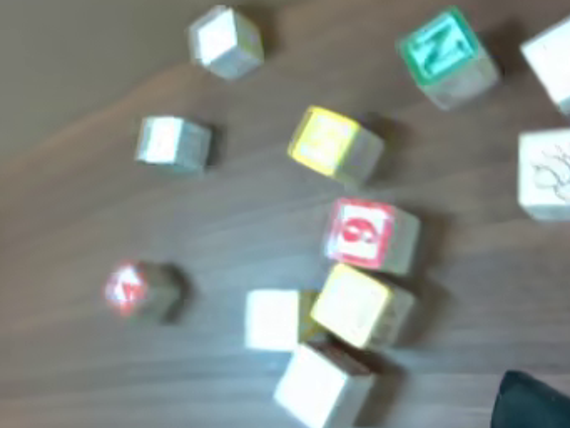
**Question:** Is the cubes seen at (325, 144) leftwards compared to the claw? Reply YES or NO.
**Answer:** NO.

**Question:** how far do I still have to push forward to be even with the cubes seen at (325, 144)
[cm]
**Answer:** 19.2cm.

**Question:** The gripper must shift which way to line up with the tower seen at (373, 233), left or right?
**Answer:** Right.

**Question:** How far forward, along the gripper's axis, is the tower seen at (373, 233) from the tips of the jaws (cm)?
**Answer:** 14.9cm.

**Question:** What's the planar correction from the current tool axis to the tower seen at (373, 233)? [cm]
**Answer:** Right 6.4cm, down 4.7cm.

